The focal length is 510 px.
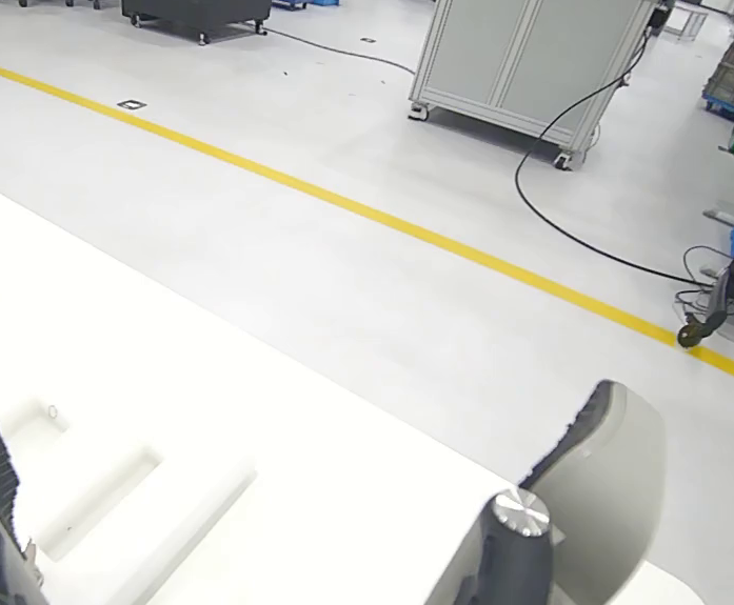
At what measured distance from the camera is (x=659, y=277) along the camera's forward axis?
7.265ft

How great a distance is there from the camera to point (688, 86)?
17.722ft

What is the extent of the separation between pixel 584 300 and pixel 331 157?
1.228m

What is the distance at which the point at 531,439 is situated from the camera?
131.8 centimetres

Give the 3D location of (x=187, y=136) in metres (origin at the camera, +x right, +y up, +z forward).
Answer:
(-0.808, 0.750, 2.235)

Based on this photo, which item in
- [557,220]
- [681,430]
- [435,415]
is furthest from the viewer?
[557,220]

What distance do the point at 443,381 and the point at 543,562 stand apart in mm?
1349

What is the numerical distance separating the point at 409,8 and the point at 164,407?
6.093 metres

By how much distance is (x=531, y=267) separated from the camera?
2.018 m

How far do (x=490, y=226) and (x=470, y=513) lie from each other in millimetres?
1919

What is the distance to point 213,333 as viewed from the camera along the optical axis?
18.85 inches

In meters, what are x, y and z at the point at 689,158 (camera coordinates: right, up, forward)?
(2.015, 0.900, 3.622)

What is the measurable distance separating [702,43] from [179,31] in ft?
19.455

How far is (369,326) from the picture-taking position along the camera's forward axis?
150.8cm

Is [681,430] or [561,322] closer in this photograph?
[681,430]

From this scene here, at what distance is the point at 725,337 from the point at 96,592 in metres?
2.223

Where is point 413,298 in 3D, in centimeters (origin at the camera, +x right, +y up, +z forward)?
(13.5, 0.9, 167.4)

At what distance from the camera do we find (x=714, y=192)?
126.92 inches

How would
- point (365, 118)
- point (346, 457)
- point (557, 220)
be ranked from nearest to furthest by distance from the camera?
point (346, 457) < point (557, 220) < point (365, 118)

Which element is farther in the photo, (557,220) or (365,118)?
(365,118)

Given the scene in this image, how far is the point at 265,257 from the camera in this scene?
164.7cm

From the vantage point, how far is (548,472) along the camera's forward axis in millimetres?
91

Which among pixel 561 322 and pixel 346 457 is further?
pixel 561 322
